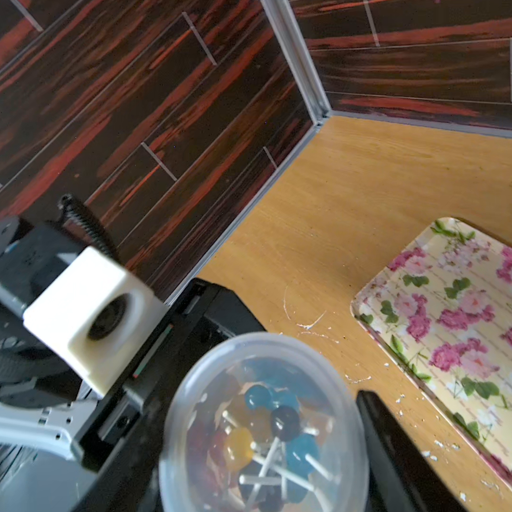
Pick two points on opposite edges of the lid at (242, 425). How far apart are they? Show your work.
Real size ≈ 5.4 cm
Edges: (164, 425), (363, 425)
Size in pixels = 363 - 164 = 199 px
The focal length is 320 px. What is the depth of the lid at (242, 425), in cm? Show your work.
Distance = focal length * real size / size in pixels = 320 * 5.4 / 199 = 8.7 cm
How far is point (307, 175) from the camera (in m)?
0.76
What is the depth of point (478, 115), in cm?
58.3
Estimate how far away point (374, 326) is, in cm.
47.5
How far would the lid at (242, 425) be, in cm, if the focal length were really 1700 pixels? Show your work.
Distance = focal length * real size / size in pixels = 1700 * 5.4 / 199 = 46.1 cm
